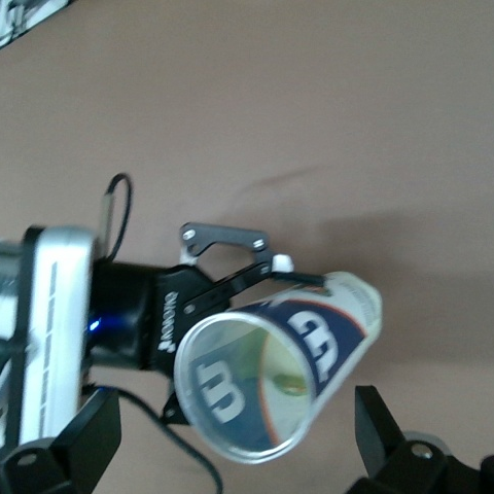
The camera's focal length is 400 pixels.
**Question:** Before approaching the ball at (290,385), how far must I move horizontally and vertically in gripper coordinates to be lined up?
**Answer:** right by 2.8 centimeters, then down by 3.1 centimeters

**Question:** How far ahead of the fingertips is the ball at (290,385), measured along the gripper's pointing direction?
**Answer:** 7.2 centimeters

